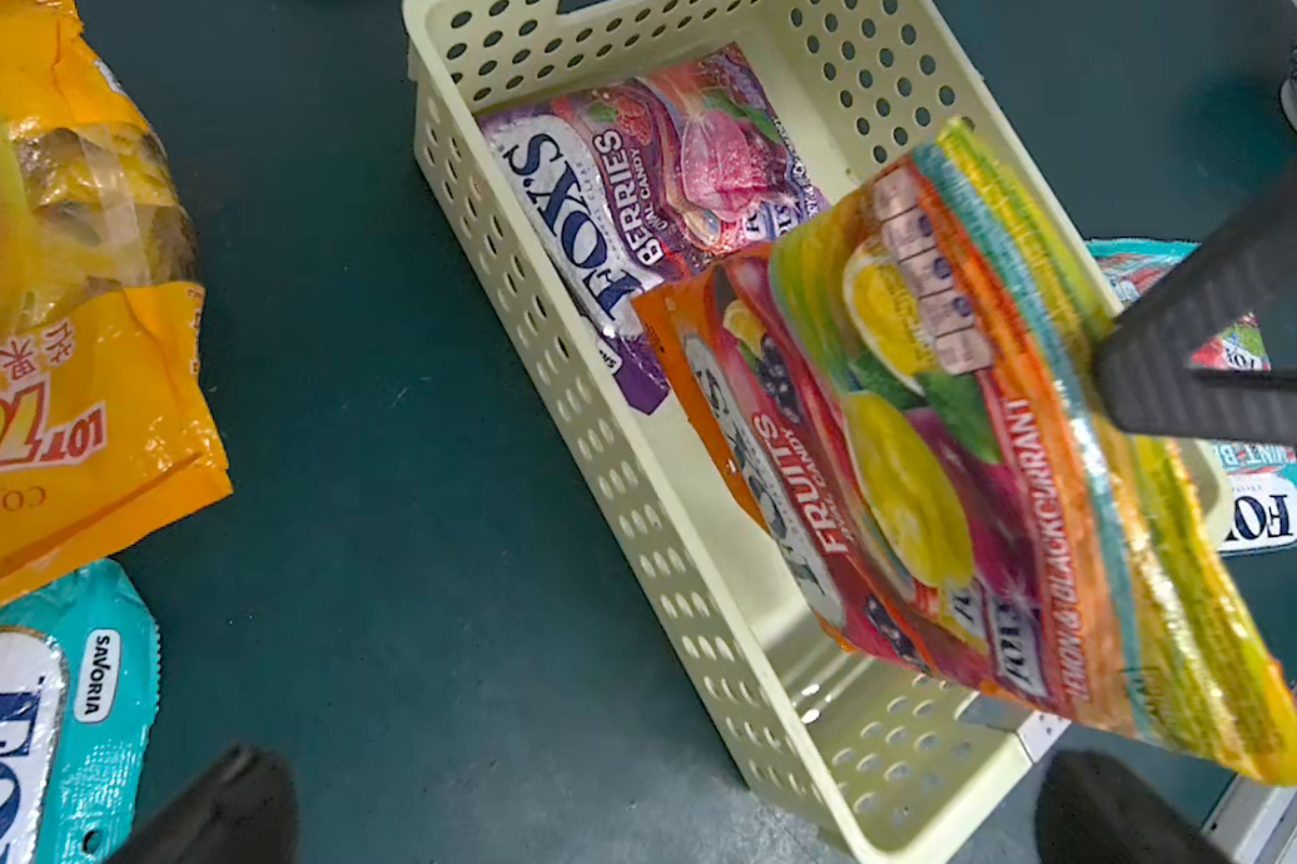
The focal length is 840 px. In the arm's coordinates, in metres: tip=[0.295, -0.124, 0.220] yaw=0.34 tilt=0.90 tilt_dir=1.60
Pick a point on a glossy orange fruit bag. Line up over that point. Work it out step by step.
Glossy orange fruit bag: pixel (974, 442)
Going straight down, the gripper lands at: (443, 719)
Offset right in the picture ≈ 0.080 m
Offset up in the picture ≈ 0.053 m
Picture right, in the arm's axes = (cos(yaw), sin(yaw)) = (cos(0.34), sin(0.34)) = (0.943, 0.333)
Picture up, in the arm's axes = (-sin(yaw), cos(yaw)) = (-0.333, 0.943)
Move = offset right × picture right + offset up × picture up = 0.080 × (0.943, 0.333) + 0.053 × (-0.333, 0.943) = (0.058, 0.077) m
New position = tip + move = (0.295, -0.124) + (0.058, 0.077) = (0.353, -0.047) m
Length of the move = √(0.058² + 0.077²) = 0.096 m
Lined up before moving (within 0.02 m)? 0.096 ≥ 0.02, so no
